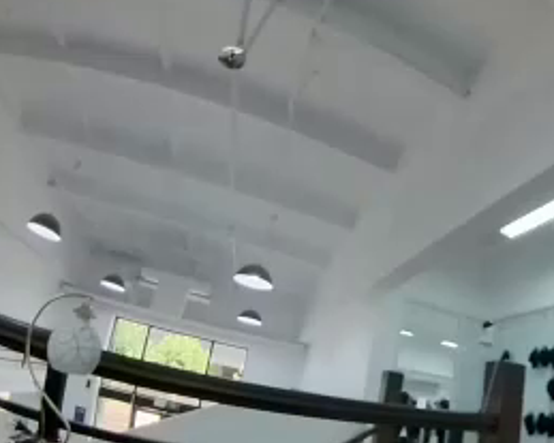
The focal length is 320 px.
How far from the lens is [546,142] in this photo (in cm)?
139.7

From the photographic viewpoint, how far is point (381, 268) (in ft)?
11.07

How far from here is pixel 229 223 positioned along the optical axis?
681.4 cm

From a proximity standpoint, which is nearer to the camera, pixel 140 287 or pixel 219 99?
pixel 219 99

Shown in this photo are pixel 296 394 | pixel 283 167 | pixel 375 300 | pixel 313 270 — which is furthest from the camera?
pixel 313 270

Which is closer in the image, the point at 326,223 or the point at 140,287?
the point at 326,223

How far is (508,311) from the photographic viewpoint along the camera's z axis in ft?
11.97

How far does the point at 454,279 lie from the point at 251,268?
3.16 meters

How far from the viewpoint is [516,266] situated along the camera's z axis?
3825 millimetres

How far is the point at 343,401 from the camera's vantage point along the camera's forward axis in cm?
104.3

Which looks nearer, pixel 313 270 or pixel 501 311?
pixel 501 311

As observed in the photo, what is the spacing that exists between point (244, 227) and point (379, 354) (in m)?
3.92

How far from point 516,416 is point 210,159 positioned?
534.1cm

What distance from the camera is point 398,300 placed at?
4124 millimetres

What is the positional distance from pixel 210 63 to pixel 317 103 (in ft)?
4.33

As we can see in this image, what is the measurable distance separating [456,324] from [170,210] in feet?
18.61

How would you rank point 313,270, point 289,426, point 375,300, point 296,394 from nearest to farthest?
point 296,394, point 289,426, point 375,300, point 313,270

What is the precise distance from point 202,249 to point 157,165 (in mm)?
2420

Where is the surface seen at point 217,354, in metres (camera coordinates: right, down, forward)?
(-1.590, 3.031, 7.832)

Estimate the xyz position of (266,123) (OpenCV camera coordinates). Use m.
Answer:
(-0.174, -1.261, 4.559)

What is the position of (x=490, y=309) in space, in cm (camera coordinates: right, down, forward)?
(316.2, 122.1, 403.8)

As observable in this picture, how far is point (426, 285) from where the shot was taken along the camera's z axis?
4.50 meters

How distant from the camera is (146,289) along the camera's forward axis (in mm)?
7880
